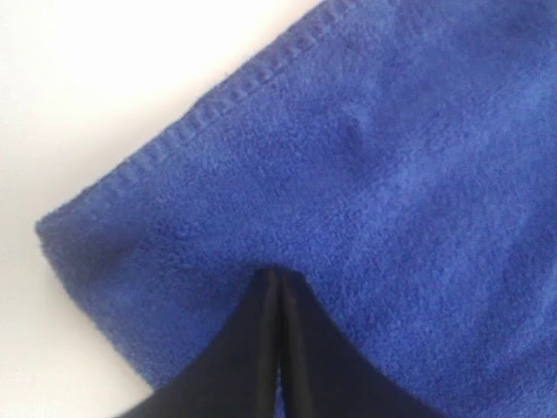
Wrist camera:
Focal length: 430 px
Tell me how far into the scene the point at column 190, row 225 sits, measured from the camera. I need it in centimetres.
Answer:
Its depth is about 11.9 cm.
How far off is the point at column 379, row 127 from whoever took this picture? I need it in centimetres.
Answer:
I'd say 12.7 cm.
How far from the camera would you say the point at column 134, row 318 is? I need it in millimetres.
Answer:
Estimated at 118 mm.
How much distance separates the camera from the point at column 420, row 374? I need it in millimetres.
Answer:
It's roughly 130 mm from the lens.
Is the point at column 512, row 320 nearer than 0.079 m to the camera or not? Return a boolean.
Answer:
False
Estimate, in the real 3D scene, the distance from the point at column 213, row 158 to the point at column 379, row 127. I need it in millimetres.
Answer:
About 49 mm, straight-line.
